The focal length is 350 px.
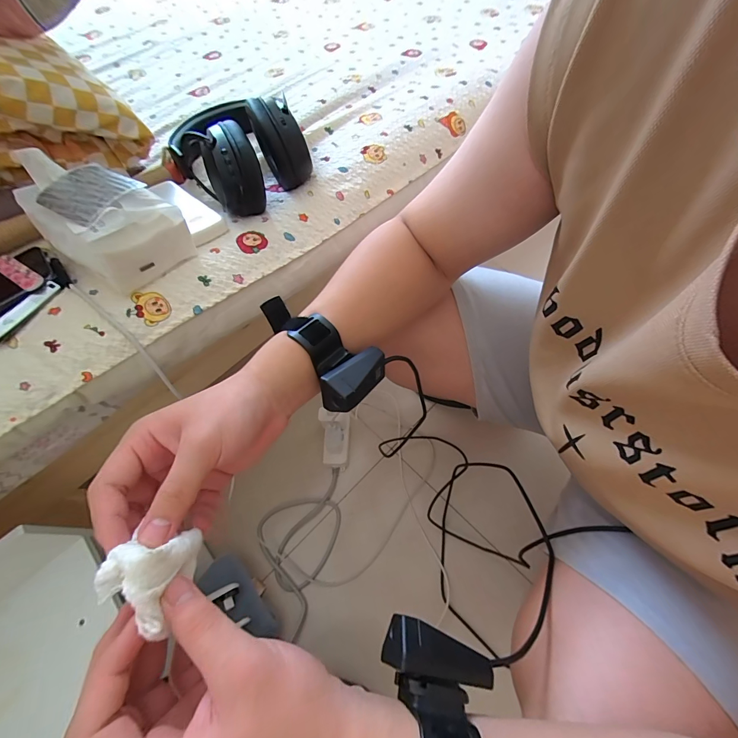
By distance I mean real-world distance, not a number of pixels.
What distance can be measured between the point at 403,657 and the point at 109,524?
19.9cm

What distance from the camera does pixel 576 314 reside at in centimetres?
26.4

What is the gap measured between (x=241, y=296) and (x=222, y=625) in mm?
317

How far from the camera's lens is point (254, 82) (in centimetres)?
63.4

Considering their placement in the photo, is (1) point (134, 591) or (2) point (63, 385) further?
(2) point (63, 385)

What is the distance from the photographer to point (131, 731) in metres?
0.16

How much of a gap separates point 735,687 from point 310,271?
1.790 feet

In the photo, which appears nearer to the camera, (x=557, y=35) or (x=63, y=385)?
(x=557, y=35)

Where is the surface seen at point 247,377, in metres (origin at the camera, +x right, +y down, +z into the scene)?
(-0.095, 0.006, 0.276)

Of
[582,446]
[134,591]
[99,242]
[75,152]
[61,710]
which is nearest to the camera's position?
[134,591]

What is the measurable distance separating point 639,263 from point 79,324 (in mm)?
463

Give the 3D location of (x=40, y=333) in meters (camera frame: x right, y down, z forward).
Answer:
(-0.315, -0.034, 0.336)

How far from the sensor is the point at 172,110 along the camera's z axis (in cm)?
59.8

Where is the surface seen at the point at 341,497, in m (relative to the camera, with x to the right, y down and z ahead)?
(-0.059, 0.276, 0.754)

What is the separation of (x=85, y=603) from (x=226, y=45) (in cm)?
99.0

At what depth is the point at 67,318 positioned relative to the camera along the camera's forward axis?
34.5cm

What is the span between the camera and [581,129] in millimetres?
202

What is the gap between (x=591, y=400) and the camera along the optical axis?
25.9cm

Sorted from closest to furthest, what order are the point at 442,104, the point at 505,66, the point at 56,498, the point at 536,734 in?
the point at 536,734, the point at 56,498, the point at 442,104, the point at 505,66

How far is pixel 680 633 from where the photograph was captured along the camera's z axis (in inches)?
11.19

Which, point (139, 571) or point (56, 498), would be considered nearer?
point (139, 571)

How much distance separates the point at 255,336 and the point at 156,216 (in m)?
0.28

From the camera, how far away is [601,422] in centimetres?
26.3
